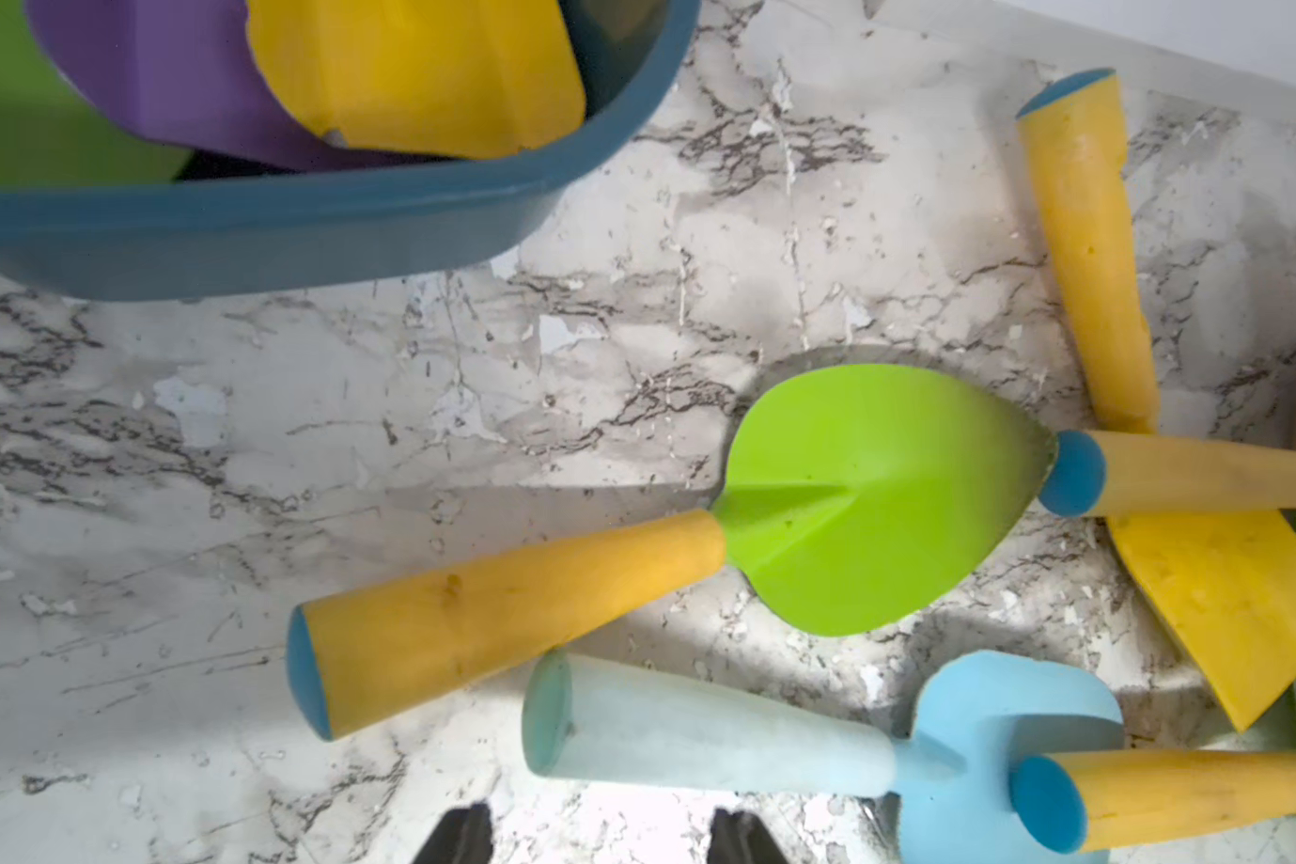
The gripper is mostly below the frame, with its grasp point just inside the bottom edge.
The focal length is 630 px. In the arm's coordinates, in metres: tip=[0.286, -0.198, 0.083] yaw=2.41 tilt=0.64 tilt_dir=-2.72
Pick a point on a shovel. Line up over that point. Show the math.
Shovel: pixel (611, 720)
Where the gripper would land: (541, 758)
Error right in the image ~ 0.014 m
Error up in the image ~ 0.007 m
Image right, in the arm's axes = (cos(yaw), sin(yaw)) = (cos(2.41), sin(2.41)) = (-0.744, 0.668)
Image up, in the arm's axes = (-sin(yaw), cos(yaw)) = (-0.668, -0.744)
Move = error right * image right + error up * image up = 0.014 * (-0.744, 0.668) + 0.007 * (-0.668, -0.744) = (-0.015, 0.004) m
New position = tip + move = (0.286, -0.198) + (-0.015, 0.004) = (0.271, -0.194) m
Distance to move = sqrt((-0.015)**2 + 0.004**2) = 0.016 m
Lined up already (within 0.02 m)? 0.016 < 0.02, so yes
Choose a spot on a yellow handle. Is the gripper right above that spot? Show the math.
Yellow handle: pixel (385, 646)
Where the gripper would land: (541, 758)
Error right in the image ~ -0.033 m
Error up in the image ~ 0.024 m
Image right, in the arm's axes = (cos(yaw), sin(yaw)) = (cos(2.41), sin(2.41)) = (-0.744, 0.668)
Image up, in the arm's axes = (-sin(yaw), cos(yaw)) = (-0.668, -0.744)
Move = error right * image right + error up * image up = -0.033 * (-0.744, 0.668) + 0.024 * (-0.668, -0.744) = (0.009, -0.040) m
New position = tip + move = (0.286, -0.198) + (0.009, -0.040) = (0.295, -0.238) m
Distance to move = sqrt(0.009**2 + (-0.040)**2) = 0.041 m
Lined up (within 0.02 m)? 0.041 >= 0.02, so no
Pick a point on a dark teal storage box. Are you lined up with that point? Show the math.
Dark teal storage box: pixel (47, 230)
Where the gripper would land: (541, 758)
Error right in the image ~ -0.076 m
Error up in the image ~ 0.081 m
Image right, in the arm's axes = (cos(yaw), sin(yaw)) = (cos(2.41), sin(2.41)) = (-0.744, 0.668)
Image up, in the arm's axes = (-sin(yaw), cos(yaw)) = (-0.668, -0.744)
Move = error right * image right + error up * image up = -0.076 * (-0.744, 0.668) + 0.081 * (-0.668, -0.744) = (0.002, -0.111) m
New position = tip + move = (0.286, -0.198) + (0.002, -0.111) = (0.288, -0.309) m
Distance to move = sqrt(0.002**2 + (-0.111)**2) = 0.111 m
Lined up (within 0.02 m)? 0.111 >= 0.02, so no
